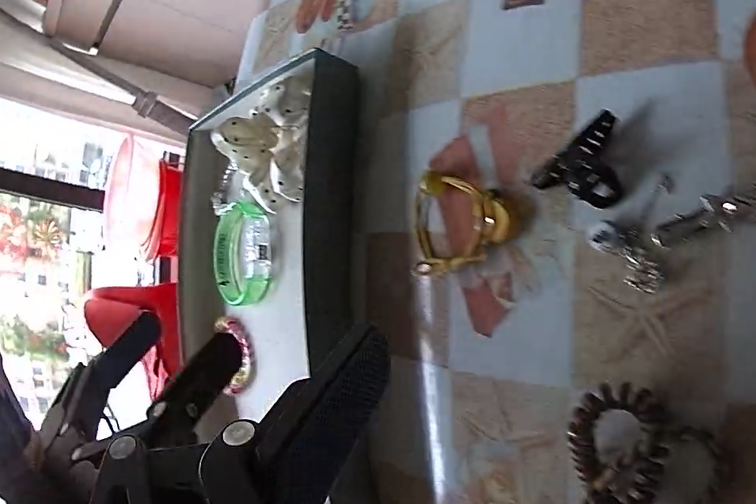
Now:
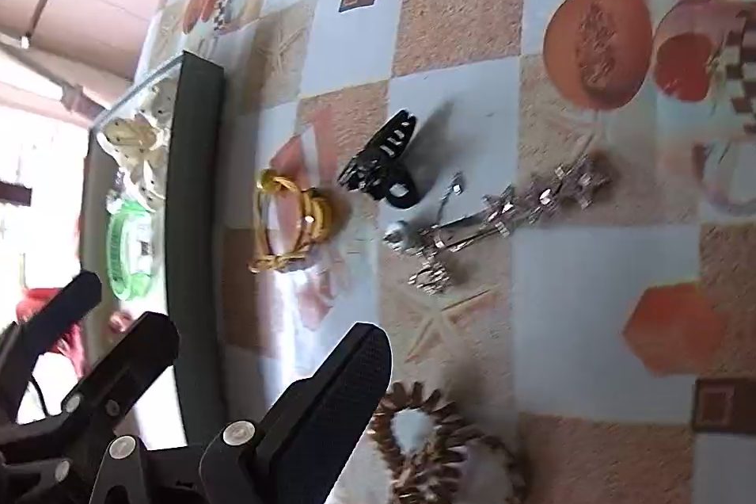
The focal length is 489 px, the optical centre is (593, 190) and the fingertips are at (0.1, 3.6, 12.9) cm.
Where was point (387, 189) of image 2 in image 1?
[589, 188]
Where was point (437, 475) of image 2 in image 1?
[641, 472]
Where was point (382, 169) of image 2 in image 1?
[589, 169]
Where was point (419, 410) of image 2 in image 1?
[625, 409]
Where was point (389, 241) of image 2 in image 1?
[593, 240]
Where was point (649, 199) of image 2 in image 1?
out of view
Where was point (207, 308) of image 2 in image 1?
[344, 315]
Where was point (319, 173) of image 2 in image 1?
[496, 174]
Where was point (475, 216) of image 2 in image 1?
[693, 215]
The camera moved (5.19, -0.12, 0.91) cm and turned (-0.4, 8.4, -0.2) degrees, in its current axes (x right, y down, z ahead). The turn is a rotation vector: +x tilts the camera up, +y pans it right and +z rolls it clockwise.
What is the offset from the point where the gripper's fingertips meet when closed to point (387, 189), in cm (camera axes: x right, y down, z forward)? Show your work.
In image 1: (589, 188)
Lens distortion: too large to triangulate
Depth ≈ 17.7 cm
Right of the camera ≈ -8.0 cm
Down from the camera ≈ 0.0 cm
Offset = (right, down, depth) − fingertips = (-8.0, 0.0, 17.7) − (0.1, 3.6, 12.9) = (-8.1, -3.6, 4.8) cm
Would the fingertips close on that exact spot? no
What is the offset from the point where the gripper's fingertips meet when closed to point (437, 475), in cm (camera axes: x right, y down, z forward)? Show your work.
In image 1: (641, 472)
Lens distortion: too large to triangulate
Depth ≈ 15.3 cm
Right of the camera ≈ -5.8 cm
Down from the camera ≈ 10.6 cm
Offset = (right, down, depth) − fingertips = (-5.8, 10.6, 15.3) − (0.1, 3.6, 12.9) = (-5.9, 7.0, 2.4) cm
Would the fingertips close on that exact spot? no
